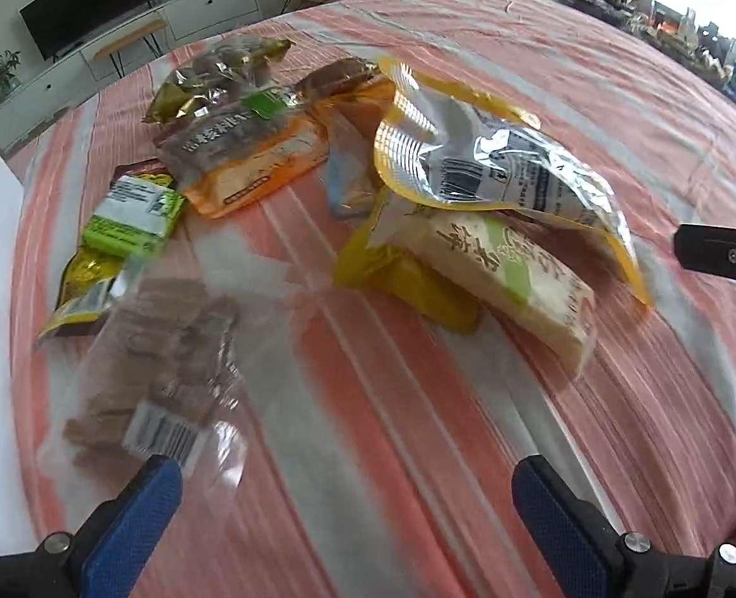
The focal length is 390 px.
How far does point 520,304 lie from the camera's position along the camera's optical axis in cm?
12.9

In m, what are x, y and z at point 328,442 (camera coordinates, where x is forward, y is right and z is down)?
(0.135, -0.014, 0.052)

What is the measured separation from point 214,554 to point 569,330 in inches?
6.06

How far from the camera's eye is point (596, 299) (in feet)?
0.53

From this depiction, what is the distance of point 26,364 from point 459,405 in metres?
0.24

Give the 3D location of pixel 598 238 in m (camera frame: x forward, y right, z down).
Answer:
(0.148, 0.100, -0.029)

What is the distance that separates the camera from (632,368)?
14.0 cm

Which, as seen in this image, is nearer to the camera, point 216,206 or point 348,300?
point 348,300

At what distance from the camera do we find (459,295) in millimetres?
150

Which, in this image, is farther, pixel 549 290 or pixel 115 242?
pixel 115 242

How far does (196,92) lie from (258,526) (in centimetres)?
29.0

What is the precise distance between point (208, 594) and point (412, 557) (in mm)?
77

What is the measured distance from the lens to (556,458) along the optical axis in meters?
0.12

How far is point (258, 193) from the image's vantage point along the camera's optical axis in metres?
0.21

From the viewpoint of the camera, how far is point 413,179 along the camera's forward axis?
12.3 centimetres

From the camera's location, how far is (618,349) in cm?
14.5

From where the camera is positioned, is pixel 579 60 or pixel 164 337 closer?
pixel 164 337

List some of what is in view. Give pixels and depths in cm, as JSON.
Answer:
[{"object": "orange bag", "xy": [251, 158], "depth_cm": 22.4}, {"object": "cream cracker pack", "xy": [517, 285], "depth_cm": 12.9}]
